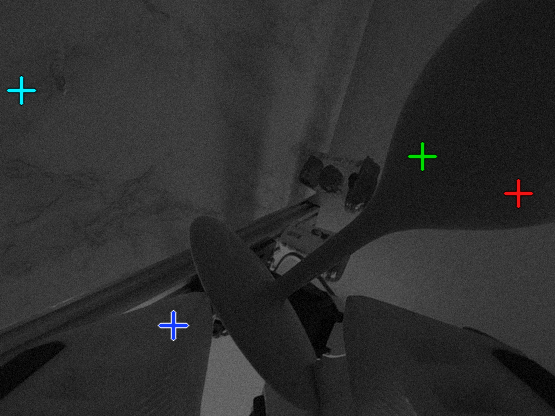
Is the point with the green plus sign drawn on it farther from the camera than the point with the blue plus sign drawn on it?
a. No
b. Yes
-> b
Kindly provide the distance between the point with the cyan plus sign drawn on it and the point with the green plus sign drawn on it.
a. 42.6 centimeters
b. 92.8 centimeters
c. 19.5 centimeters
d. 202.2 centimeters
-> c
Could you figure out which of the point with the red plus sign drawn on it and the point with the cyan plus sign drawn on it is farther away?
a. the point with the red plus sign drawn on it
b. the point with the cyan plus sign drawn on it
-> b
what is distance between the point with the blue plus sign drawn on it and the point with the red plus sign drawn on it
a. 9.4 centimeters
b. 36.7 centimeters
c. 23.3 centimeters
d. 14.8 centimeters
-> a
